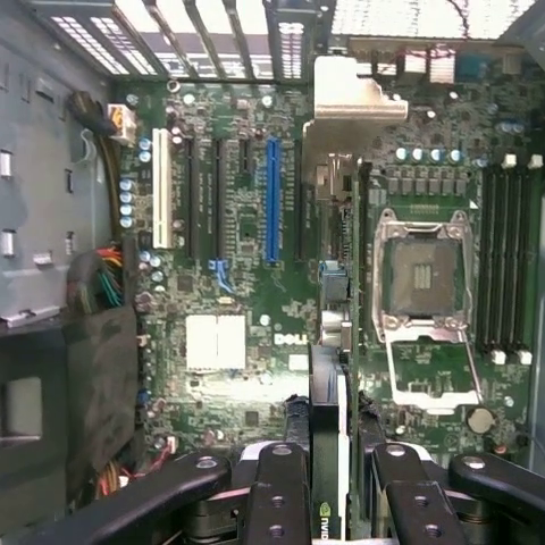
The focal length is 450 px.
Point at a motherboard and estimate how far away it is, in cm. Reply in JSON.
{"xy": [236, 229], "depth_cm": 34.0}
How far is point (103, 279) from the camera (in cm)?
30.1
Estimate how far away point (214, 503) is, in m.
0.090
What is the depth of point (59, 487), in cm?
23.0
